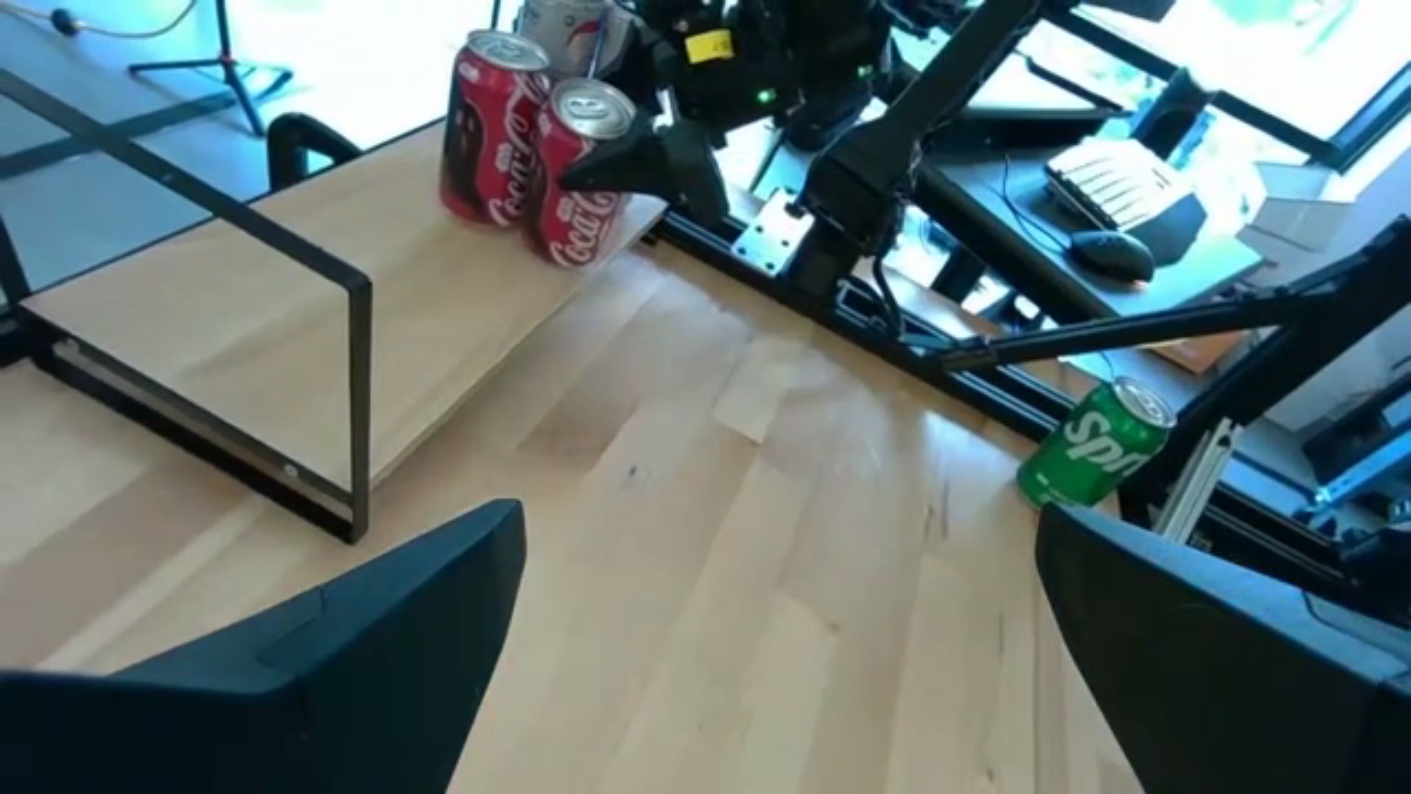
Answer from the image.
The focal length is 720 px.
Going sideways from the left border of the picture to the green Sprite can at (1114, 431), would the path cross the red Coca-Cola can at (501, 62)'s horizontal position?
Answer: yes
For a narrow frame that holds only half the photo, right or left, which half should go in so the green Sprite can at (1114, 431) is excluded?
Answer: left
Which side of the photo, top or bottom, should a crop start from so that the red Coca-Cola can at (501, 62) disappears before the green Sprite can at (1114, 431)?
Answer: top
